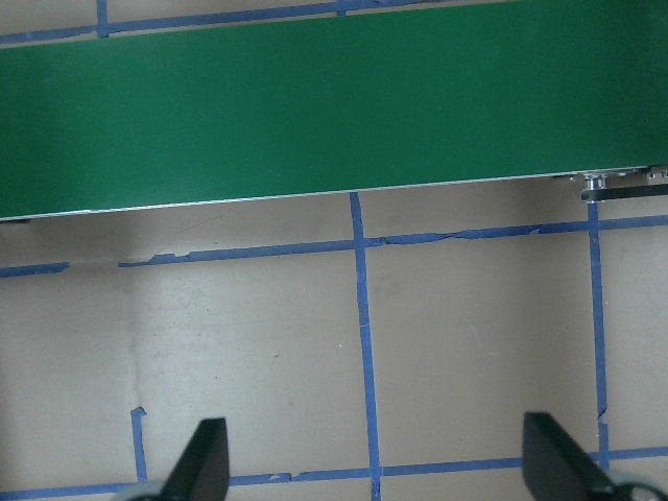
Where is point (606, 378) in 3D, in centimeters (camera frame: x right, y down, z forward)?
(27.8, 13.3, 49.9)

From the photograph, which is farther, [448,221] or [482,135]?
[448,221]

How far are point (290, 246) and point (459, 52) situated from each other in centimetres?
24.0

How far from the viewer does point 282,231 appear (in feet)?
1.626

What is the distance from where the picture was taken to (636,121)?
41.1cm

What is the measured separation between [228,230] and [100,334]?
174mm

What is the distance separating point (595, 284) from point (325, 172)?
0.303 metres

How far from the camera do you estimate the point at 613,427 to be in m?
0.501

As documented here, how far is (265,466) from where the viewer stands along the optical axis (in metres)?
0.509

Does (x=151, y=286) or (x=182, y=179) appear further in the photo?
(x=151, y=286)

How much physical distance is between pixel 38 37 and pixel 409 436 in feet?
1.845

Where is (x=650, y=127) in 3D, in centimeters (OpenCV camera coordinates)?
(26.7, -10.4, 41.0)

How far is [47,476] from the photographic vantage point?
51.3cm

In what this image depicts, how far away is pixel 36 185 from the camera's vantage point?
0.417 m

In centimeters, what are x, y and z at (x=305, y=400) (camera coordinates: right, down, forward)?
(-3.4, 15.7, 50.5)

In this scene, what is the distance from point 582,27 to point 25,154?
49.2 cm

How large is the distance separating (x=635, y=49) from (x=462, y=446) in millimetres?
407

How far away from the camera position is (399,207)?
0.492 meters

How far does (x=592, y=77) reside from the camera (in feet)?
1.352

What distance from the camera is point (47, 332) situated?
50.5 centimetres

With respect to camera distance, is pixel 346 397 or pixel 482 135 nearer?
pixel 482 135
